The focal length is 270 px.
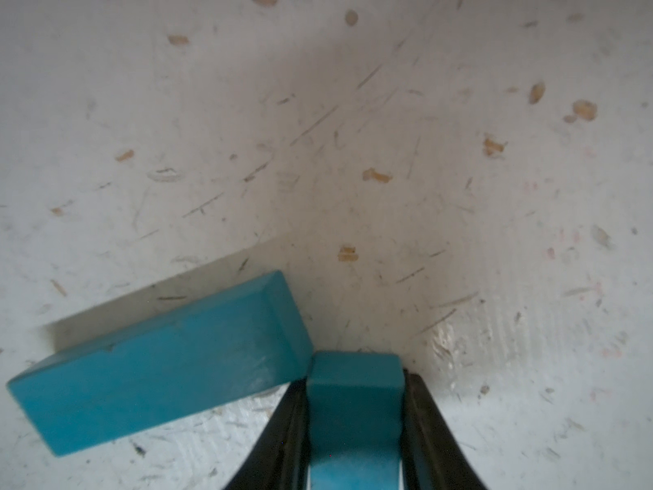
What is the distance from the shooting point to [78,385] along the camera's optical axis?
0.086m

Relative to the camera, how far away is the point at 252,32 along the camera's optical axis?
0.240 ft

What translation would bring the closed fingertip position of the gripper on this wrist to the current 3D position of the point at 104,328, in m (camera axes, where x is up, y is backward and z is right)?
(0.024, 0.000, -0.080)

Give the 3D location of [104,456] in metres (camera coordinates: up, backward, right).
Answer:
(-0.073, -0.108, -0.082)

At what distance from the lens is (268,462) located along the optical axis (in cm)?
6.7

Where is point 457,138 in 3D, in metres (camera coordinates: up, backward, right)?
(0.028, -0.074, 0.037)

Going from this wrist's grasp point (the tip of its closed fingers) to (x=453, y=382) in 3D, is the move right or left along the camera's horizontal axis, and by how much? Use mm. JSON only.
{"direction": "right", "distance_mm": 36}

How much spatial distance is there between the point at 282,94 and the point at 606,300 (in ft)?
0.370

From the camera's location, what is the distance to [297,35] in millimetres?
72

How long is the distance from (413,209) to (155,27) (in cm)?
8.3

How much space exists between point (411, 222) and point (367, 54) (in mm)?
44

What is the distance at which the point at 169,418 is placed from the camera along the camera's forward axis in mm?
86

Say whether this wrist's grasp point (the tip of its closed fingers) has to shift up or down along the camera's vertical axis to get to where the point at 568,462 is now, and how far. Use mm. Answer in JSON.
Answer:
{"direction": "down", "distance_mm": 23}

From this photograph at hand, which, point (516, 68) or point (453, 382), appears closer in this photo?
point (516, 68)

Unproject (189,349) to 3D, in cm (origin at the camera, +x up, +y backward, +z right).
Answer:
(-2.7, -8.0, -3.8)

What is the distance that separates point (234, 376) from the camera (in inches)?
3.19

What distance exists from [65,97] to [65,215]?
0.102 feet

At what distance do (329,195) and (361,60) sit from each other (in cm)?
3.4

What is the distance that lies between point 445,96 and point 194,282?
90 millimetres

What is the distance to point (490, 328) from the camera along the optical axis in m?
0.085

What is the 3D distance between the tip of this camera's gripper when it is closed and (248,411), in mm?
35

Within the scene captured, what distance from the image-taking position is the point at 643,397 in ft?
0.278

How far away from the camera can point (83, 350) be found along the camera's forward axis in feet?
0.291
